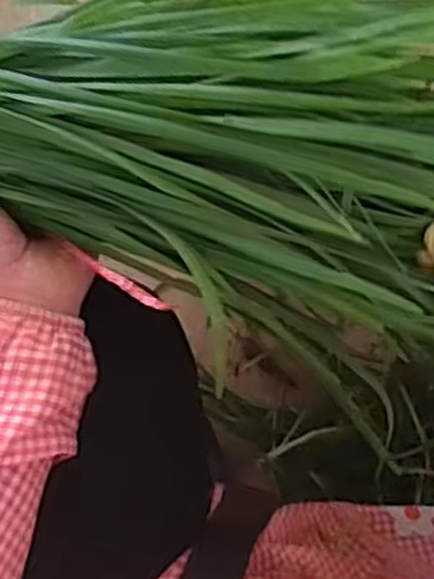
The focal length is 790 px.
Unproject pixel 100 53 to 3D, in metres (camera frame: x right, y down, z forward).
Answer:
(-0.058, -0.118, 0.388)

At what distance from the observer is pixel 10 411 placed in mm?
356

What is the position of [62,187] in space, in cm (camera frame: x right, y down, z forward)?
(-7.7, -5.2, 39.7)

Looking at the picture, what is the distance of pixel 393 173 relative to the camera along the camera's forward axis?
351 millimetres

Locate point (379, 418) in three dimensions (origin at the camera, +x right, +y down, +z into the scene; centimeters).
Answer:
(16.1, 12.6, 78.9)

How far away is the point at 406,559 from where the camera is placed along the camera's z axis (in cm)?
55.9

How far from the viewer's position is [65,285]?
405mm

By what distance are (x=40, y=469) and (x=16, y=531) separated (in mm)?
29

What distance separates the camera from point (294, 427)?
79.6 cm

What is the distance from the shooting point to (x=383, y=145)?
352mm

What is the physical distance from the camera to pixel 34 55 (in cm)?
39.5

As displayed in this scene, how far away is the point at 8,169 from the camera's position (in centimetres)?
40.5

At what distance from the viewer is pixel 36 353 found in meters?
0.373
